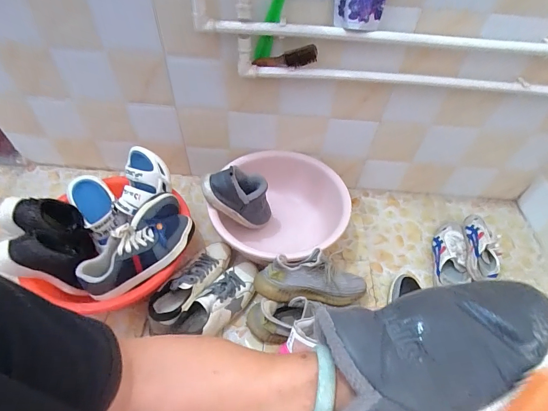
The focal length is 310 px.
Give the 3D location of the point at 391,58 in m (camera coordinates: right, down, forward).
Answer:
(0.272, -0.340, 0.728)

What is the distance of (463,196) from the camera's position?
3.602 feet

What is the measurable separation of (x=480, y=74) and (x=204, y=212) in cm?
85.2

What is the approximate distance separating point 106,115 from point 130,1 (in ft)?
1.107

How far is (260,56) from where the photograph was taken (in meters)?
0.712

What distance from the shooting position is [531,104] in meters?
0.811

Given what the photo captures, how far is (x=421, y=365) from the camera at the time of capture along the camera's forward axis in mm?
249

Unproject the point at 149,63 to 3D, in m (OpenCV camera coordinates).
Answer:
(-0.300, -0.343, 0.759)

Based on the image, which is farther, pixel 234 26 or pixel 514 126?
pixel 514 126

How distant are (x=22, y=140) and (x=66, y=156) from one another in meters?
0.133

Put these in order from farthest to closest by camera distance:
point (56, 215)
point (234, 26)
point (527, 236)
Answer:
point (527, 236)
point (56, 215)
point (234, 26)

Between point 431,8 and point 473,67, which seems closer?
point 431,8

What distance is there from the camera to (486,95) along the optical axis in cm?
80.0

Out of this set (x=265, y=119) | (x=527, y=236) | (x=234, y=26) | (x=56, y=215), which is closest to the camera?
(x=234, y=26)

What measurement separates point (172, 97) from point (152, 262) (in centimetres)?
44.0

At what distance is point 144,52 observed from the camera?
73.4 centimetres

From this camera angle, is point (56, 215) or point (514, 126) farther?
point (514, 126)

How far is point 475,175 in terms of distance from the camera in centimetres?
103.1

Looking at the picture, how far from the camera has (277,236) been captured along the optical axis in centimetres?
101.7

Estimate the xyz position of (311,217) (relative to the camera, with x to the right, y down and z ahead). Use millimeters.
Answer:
(117, 38, 988)

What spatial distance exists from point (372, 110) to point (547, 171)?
1.957ft

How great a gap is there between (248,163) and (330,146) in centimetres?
25.6

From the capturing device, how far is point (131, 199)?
0.779 m
